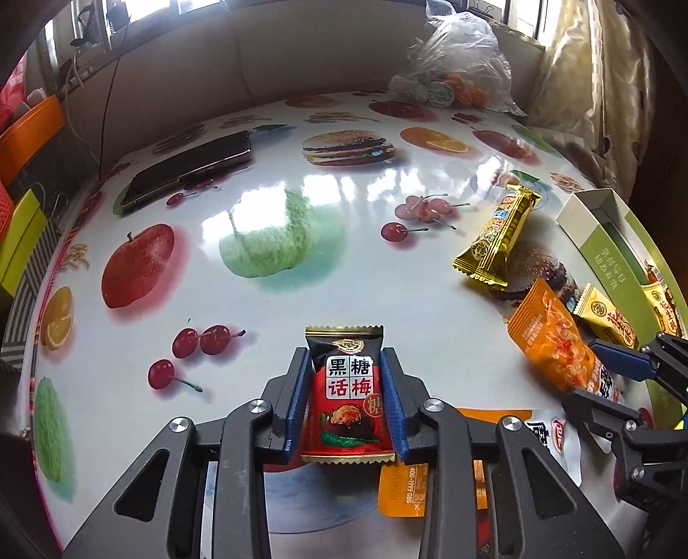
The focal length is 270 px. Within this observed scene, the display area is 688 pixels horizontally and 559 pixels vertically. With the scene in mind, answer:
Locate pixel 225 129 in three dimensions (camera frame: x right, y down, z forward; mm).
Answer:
(-165, -226, 298)

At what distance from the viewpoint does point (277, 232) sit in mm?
177

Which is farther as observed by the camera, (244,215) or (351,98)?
(351,98)

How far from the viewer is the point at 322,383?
0.351ft

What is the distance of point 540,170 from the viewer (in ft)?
0.796

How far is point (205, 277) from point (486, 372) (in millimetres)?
179

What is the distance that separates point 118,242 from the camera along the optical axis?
18.3cm

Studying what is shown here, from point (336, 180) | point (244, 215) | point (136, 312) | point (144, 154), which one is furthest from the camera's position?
point (144, 154)

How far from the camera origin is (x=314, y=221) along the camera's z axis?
18.2 centimetres

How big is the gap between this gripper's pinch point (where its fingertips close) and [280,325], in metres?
0.037

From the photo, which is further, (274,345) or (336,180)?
(336,180)

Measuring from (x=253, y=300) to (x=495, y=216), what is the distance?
0.171 m

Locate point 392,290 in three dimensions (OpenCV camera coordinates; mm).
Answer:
(29, 1, 151)

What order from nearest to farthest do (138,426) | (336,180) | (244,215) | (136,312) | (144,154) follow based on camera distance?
(138,426) → (136,312) → (244,215) → (336,180) → (144,154)

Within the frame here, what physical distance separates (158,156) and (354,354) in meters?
0.381

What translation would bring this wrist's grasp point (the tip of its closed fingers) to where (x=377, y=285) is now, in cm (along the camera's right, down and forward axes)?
(2.1, -3.7, 2.3)

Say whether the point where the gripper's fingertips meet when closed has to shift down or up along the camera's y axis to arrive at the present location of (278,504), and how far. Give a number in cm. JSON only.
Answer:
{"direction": "down", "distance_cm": 6.5}

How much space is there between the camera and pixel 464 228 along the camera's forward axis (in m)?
0.179

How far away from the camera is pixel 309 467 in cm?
10.1

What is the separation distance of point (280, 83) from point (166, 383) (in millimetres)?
475

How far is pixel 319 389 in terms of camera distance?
4.17 inches

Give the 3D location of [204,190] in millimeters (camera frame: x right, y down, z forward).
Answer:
(-129, -93, 212)

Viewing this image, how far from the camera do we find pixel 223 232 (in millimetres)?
180

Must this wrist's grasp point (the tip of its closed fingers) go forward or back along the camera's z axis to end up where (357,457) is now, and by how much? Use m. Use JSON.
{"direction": "back", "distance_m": 0.041}

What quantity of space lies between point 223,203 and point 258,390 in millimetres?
157

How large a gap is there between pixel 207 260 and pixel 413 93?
39.3 cm
